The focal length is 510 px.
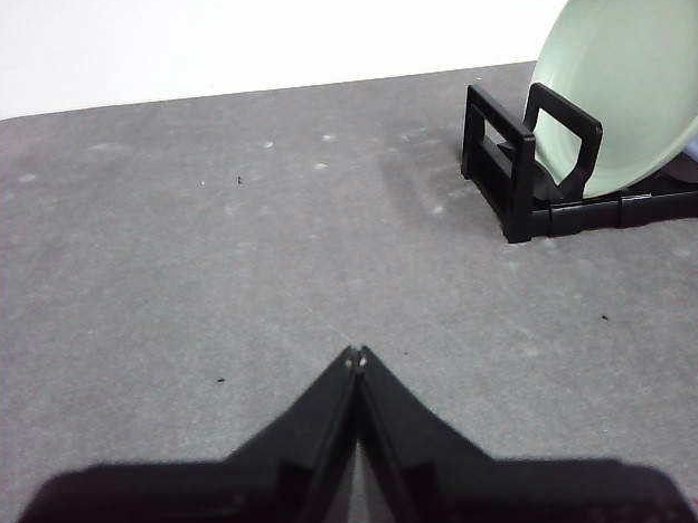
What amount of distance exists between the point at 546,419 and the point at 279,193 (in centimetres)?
28.3

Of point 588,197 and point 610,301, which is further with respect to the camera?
point 588,197

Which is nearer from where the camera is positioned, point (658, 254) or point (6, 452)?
point (6, 452)

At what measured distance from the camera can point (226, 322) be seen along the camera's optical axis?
305mm

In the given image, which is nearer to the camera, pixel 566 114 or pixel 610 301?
pixel 610 301

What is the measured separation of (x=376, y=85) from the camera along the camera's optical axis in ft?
2.187

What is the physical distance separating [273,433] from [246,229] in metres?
0.316

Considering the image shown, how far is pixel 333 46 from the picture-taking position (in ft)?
2.192

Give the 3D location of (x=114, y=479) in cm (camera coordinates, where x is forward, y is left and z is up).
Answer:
(5.5, 2.5, -2.3)

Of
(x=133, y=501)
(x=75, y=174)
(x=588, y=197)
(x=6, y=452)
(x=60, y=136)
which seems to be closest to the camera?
(x=133, y=501)

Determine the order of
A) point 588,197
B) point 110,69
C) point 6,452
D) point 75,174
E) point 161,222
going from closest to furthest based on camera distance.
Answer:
point 6,452 < point 588,197 < point 161,222 < point 75,174 < point 110,69

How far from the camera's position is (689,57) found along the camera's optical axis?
0.318 m

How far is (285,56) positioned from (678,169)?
47.8 cm

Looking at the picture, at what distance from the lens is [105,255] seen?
0.373 meters

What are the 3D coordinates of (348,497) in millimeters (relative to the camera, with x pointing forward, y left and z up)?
(116, 0, -54)

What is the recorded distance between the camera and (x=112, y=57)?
2.084ft

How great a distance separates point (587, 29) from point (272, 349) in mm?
357

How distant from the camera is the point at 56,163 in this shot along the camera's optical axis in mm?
515

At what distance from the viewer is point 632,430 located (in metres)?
0.227

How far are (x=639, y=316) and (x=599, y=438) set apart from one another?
0.305 feet

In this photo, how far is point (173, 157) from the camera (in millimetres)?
511

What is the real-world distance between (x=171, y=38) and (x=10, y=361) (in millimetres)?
480

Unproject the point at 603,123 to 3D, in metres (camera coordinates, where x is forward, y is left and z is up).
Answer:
(0.379, -0.190, 0.104)
